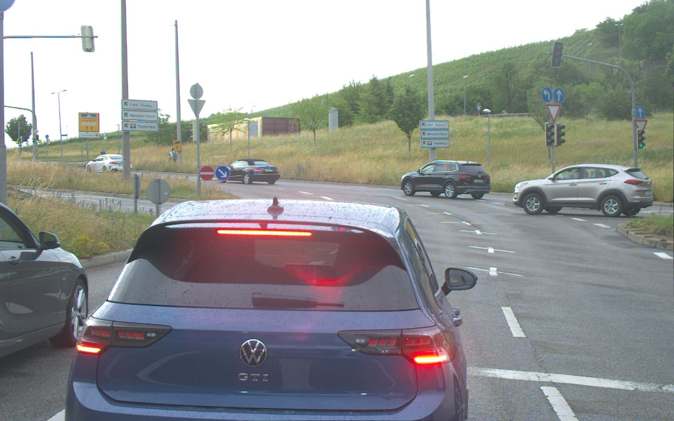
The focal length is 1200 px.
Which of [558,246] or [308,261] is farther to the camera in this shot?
[558,246]

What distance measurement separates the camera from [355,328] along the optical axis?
4.73 m

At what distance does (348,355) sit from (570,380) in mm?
5641

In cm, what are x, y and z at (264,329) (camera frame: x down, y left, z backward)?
(48, 27, -469)

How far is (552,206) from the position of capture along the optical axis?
38854mm

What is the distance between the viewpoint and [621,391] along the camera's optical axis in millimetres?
9522

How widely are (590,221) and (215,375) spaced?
3103 centimetres

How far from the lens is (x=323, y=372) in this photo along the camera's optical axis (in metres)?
4.68

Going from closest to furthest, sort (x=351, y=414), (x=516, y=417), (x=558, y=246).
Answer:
1. (x=351, y=414)
2. (x=516, y=417)
3. (x=558, y=246)

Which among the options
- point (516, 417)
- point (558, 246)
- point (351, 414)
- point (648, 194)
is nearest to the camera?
point (351, 414)

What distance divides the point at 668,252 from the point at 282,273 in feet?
71.4

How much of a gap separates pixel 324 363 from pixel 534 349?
7.41 metres

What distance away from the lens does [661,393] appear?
9413mm

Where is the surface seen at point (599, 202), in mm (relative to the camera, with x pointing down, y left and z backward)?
(-125, -8369, -38023)

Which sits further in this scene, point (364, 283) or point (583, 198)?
point (583, 198)

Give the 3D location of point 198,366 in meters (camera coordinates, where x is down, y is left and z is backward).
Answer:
(0.62, 0.53, -4.68)

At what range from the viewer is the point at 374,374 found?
184 inches

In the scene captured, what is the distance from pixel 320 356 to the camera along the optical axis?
4665 mm

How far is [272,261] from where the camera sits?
16.0 ft

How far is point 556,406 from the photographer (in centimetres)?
862

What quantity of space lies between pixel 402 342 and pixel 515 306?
37.3 ft

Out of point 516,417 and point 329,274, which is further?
point 516,417

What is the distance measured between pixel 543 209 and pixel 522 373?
1151 inches
